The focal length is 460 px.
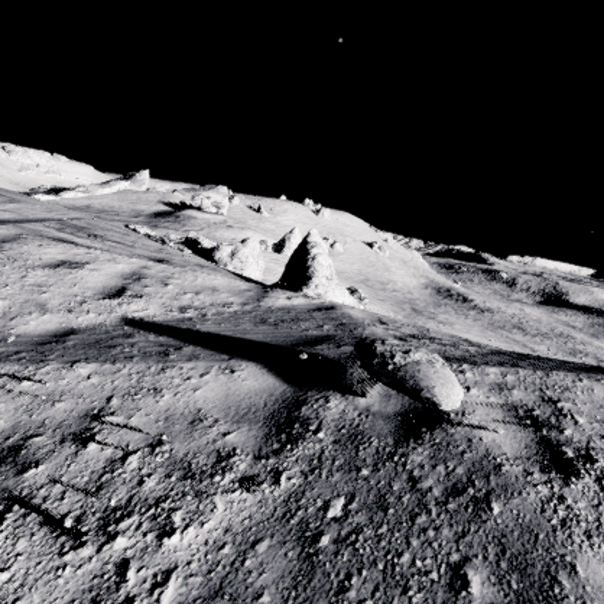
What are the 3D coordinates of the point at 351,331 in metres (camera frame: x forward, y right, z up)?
(6.39, 0.70, -0.37)

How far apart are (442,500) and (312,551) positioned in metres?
0.93

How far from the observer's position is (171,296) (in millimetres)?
7260

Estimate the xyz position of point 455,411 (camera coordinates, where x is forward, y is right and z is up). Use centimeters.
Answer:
(419, 137, -94)

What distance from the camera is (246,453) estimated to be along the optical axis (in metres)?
3.71

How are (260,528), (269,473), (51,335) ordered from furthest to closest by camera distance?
(51,335)
(269,473)
(260,528)

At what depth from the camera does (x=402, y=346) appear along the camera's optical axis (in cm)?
449

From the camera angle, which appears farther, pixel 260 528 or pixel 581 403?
pixel 581 403

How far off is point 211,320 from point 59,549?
3993 millimetres

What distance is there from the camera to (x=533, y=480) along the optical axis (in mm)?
3388

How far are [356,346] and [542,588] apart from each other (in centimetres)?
233

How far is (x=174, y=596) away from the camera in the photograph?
9.07 feet

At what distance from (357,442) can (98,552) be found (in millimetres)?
1935

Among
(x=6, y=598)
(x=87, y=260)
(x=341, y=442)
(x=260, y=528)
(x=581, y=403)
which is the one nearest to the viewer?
(x=6, y=598)

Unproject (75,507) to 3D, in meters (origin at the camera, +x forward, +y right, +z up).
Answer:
(3.19, -1.41, -1.27)

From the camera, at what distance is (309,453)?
12.3 ft

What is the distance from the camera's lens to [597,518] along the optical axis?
3.11 m

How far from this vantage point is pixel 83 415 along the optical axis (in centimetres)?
393

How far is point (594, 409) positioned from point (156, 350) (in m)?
4.48

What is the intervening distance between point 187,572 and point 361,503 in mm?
1140

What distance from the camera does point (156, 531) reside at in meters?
3.09

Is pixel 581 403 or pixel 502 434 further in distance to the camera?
pixel 581 403

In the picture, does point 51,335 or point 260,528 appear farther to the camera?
point 51,335
